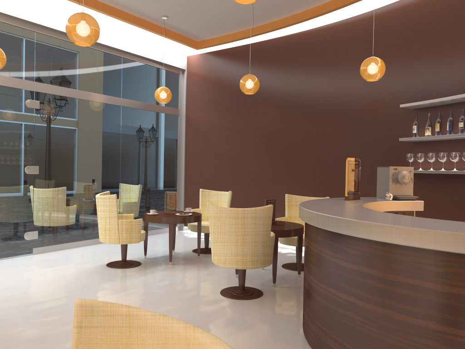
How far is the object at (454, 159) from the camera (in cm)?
477.5
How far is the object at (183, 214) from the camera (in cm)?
596.4
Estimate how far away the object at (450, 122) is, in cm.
484.2
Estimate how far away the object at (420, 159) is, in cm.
522.3
